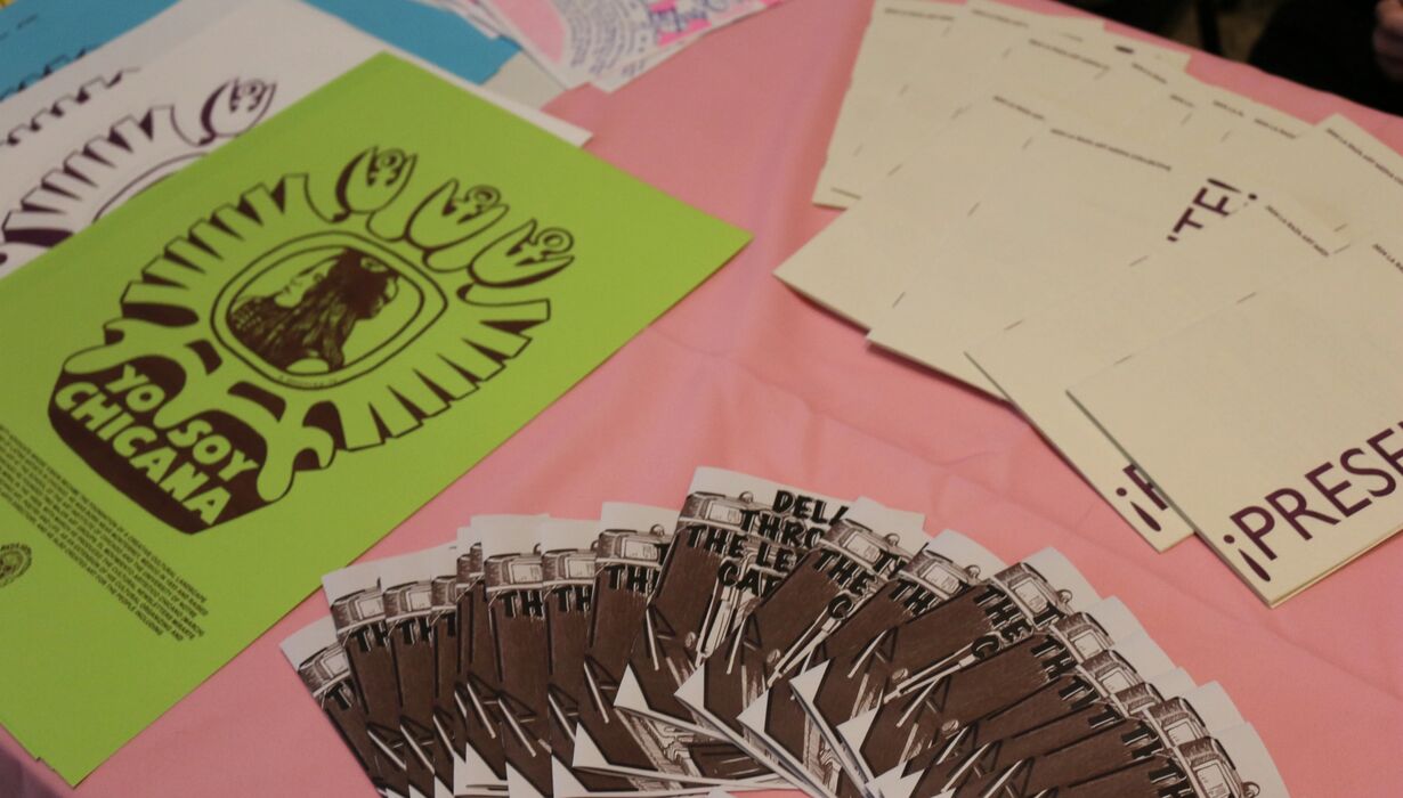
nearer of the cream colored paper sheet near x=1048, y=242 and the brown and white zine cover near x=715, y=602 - The brown and white zine cover
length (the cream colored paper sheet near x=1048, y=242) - 19 cm
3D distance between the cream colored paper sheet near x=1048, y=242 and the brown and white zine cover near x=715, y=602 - 27 cm
